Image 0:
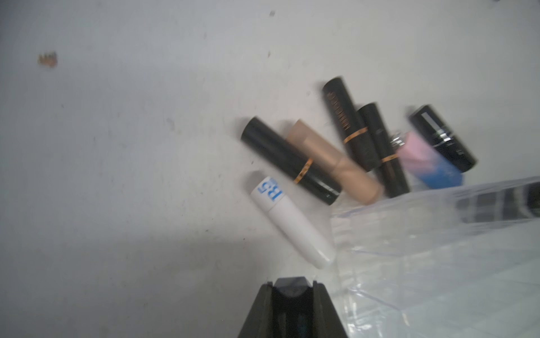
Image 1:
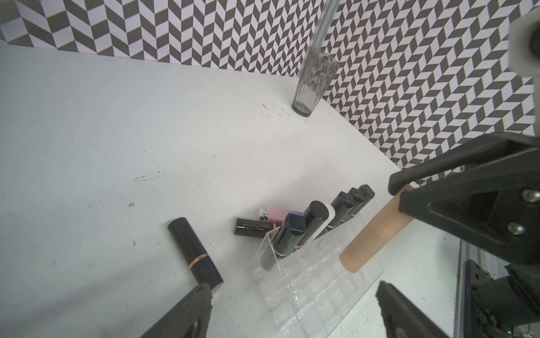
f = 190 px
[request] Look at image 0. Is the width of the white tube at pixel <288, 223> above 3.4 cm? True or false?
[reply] False
